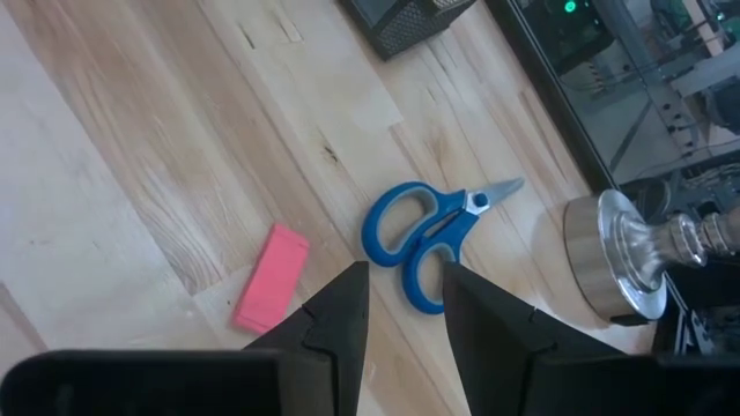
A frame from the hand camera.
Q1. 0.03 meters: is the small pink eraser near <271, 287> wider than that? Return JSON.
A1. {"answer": false}

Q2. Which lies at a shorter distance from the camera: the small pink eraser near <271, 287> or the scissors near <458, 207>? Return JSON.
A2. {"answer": "small pink eraser"}

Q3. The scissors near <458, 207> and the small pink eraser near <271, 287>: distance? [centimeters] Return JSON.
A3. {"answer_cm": 14.1}

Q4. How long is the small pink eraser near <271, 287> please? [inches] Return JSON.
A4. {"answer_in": 1.9}

